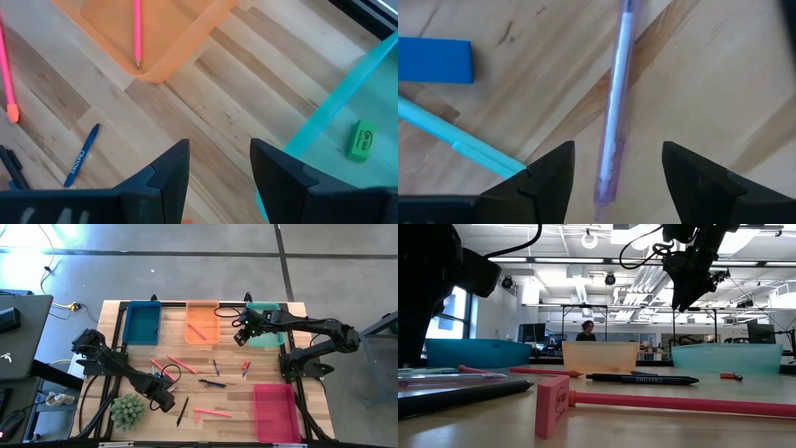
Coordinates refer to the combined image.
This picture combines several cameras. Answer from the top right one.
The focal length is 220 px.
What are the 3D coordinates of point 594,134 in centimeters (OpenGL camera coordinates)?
(-0.1, -1.3, -13.1)

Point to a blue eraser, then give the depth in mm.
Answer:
[424,60], 112 mm

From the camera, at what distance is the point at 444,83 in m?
0.12

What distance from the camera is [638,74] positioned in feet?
0.41

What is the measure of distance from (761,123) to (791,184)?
0.183 feet

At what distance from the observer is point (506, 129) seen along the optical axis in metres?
0.13

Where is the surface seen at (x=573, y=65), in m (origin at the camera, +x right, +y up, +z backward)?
(-0.013, 0.025, -0.121)

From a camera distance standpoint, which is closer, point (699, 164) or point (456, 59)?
point (699, 164)

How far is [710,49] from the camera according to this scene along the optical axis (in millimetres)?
122

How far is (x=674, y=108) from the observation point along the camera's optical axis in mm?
130

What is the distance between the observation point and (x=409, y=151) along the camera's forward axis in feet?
0.42

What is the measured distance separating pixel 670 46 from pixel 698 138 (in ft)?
0.19

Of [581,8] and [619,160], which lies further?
[619,160]

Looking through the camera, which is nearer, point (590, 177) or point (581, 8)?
point (581, 8)

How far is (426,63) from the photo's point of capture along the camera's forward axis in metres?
0.11

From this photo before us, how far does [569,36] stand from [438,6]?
6.5 centimetres

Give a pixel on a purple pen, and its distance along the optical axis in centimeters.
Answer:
[613,118], 12.5 centimeters

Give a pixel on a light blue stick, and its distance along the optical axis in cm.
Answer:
[449,134], 12.1 cm

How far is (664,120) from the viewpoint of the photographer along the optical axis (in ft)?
0.43
